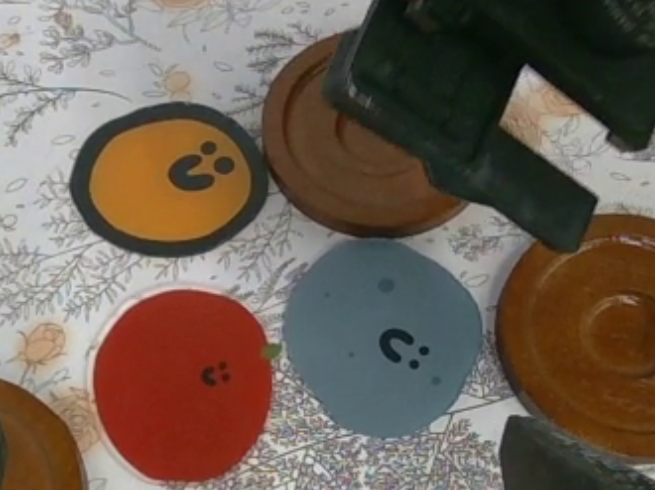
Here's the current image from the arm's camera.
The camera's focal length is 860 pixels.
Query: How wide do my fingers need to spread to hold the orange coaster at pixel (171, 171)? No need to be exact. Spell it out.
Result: eighty-eight millimetres
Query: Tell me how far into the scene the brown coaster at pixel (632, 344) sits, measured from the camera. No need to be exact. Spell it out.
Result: three hundred fifty-nine millimetres
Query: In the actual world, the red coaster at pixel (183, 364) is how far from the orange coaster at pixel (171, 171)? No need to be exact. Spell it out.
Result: ninety-six millimetres
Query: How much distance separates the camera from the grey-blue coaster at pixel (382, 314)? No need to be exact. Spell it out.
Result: three hundred seventy-two millimetres
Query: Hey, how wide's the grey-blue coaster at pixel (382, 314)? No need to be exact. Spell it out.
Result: eighty-three millimetres
